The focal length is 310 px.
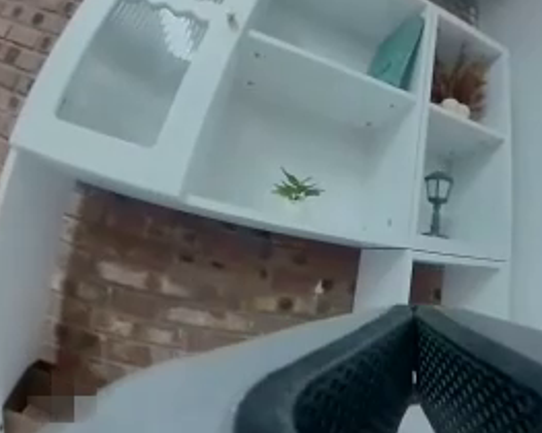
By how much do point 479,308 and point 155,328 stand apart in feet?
2.554

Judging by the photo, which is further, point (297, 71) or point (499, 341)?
point (297, 71)

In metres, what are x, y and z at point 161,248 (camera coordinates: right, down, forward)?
(-0.262, 0.078, 0.810)

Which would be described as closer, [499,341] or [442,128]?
[499,341]

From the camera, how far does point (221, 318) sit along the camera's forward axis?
81.8cm

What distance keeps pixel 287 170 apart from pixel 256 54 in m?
0.289

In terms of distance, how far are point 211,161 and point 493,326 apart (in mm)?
731

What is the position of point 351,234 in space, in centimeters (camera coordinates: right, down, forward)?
(13.8, 3.3, 54.8)

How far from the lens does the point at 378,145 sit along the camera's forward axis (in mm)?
758

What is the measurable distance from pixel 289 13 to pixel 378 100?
0.419 metres

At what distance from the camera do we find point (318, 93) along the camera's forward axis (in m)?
0.689

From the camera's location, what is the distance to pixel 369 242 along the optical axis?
0.558m

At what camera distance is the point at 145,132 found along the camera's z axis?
0.569 m

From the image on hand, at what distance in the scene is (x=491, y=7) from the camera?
0.971 m

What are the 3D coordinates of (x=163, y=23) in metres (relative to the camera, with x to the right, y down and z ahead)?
(-0.214, -0.322, 0.523)

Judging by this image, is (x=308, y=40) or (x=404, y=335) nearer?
(x=404, y=335)

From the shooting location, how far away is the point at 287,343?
0.096m

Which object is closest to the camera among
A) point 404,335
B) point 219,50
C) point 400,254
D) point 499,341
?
point 499,341

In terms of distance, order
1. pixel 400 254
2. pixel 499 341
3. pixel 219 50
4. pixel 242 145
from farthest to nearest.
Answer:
pixel 242 145
pixel 400 254
pixel 219 50
pixel 499 341

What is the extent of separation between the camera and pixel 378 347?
9.2cm

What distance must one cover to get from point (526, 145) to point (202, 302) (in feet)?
3.450

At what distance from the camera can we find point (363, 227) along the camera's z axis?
0.760m

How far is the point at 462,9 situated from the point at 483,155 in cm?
93.9
